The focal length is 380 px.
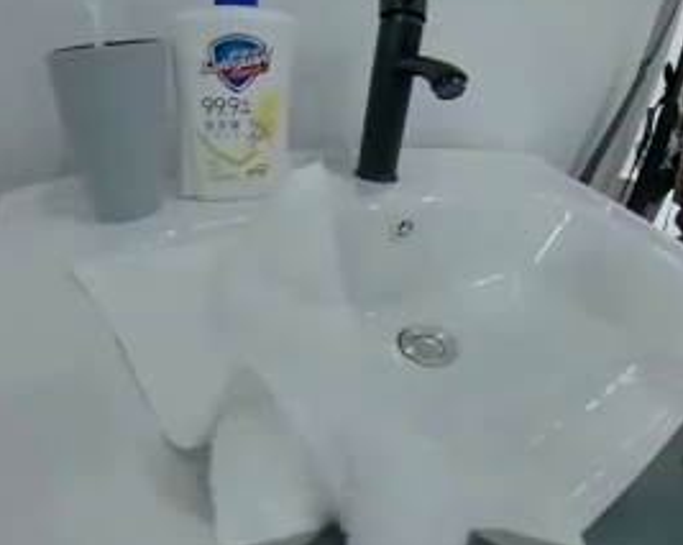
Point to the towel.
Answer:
(354,428)

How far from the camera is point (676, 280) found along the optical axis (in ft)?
1.126

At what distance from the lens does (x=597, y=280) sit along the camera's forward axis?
41.9 centimetres

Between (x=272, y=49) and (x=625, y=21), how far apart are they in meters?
0.651

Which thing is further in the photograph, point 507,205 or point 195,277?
point 507,205

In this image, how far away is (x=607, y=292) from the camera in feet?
1.331

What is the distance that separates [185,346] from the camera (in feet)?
0.656

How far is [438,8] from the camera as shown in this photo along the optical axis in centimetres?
43.3

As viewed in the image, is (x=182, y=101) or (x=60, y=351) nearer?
(x=60, y=351)

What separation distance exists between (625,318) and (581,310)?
0.056 m

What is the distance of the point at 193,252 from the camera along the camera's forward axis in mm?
268

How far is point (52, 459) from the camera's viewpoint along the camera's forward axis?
0.137 metres

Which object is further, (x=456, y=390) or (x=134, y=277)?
(x=456, y=390)

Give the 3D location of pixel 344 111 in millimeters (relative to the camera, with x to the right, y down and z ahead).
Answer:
(0, -193, 460)

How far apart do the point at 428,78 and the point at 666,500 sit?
56.96 inches

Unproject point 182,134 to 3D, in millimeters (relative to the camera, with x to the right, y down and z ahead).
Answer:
(-121, -107, 291)

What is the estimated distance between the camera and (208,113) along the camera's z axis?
283 mm

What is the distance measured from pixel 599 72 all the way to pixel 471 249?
0.465 metres
